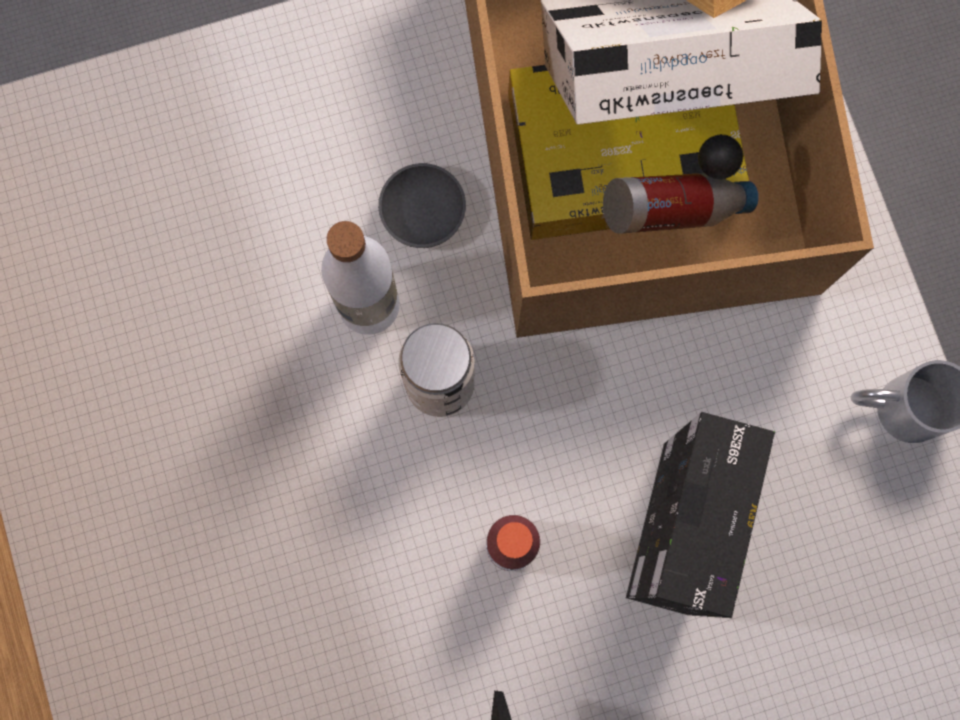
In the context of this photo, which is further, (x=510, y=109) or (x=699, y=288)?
(x=510, y=109)

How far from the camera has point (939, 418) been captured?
123.4 centimetres

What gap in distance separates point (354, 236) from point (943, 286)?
1372 mm

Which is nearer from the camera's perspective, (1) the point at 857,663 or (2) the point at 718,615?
(2) the point at 718,615

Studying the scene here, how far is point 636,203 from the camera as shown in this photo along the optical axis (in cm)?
111.5

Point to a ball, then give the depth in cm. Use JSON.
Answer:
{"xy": [720, 156], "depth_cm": 113.4}

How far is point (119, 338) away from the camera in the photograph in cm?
125.0

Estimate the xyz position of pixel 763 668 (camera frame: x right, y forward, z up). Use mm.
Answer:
(262, 1195, -285)

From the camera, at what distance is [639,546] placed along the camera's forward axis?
3.950 ft

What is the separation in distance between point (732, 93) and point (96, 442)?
2.187 ft

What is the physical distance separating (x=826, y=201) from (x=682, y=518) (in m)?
0.354

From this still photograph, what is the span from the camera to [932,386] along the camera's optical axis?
124.0 centimetres

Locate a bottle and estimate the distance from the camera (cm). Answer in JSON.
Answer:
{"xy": [674, 202], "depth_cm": 113.3}

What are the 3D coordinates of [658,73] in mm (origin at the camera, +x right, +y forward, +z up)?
(148, 1071, 237)

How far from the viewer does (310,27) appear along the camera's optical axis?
4.297ft

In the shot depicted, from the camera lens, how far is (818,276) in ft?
3.852

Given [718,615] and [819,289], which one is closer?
[718,615]

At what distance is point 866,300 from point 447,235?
0.412 meters

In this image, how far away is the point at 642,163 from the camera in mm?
1217
